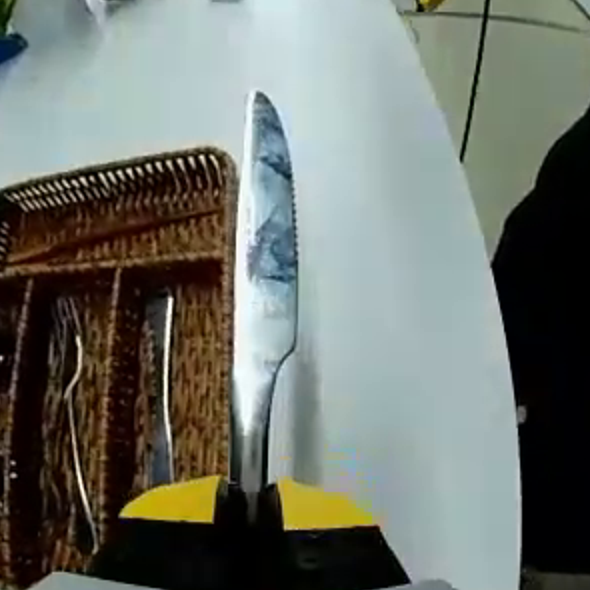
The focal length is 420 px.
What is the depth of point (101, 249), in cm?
36.2
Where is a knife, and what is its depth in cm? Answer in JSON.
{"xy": [265, 265], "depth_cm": 13.1}
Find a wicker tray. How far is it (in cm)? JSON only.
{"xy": [101, 237], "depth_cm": 36.7}
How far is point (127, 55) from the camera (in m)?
0.500
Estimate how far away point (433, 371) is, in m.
0.279
